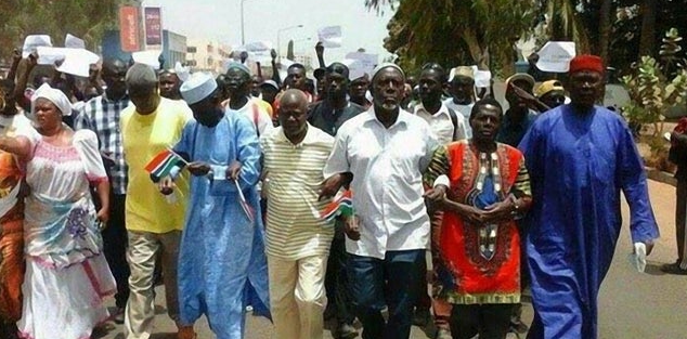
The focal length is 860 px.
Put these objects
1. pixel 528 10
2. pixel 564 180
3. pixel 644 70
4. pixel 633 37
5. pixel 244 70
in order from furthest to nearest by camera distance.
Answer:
pixel 633 37, pixel 528 10, pixel 644 70, pixel 244 70, pixel 564 180

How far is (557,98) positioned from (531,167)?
5.67ft

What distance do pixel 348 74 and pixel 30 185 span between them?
274 centimetres

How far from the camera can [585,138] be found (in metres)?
4.52

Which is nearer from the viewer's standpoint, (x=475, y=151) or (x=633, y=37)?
(x=475, y=151)

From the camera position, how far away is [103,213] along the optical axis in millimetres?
5660

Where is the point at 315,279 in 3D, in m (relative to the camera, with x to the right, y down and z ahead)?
(-0.15, 0.61, 4.80)

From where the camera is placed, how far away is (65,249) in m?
5.49

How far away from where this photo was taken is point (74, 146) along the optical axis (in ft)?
18.0

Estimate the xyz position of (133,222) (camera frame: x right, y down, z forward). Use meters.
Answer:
(-1.33, 0.34, 5.48)

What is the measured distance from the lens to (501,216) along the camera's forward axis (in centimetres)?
458

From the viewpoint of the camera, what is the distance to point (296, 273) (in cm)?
490

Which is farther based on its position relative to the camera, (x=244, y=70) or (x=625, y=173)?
(x=244, y=70)

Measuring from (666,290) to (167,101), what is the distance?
4470 mm

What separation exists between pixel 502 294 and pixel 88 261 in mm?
2747

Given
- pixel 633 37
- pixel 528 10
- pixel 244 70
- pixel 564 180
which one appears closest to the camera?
pixel 564 180

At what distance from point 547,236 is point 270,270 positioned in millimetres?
1557

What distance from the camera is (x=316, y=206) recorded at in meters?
4.82

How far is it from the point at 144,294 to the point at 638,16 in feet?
113

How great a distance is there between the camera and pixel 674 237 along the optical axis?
9.65m

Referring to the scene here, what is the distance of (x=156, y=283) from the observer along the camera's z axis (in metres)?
7.57

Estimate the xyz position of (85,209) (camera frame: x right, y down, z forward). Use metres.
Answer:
(-1.66, 0.26, 5.57)

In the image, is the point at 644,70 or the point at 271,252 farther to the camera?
the point at 644,70
